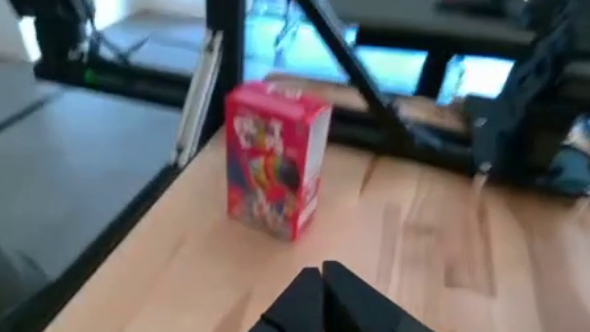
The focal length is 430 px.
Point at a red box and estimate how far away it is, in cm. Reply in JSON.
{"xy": [277, 117], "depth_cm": 31.5}
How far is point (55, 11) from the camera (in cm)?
52.8
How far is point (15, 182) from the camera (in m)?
1.66
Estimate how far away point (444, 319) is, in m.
0.33
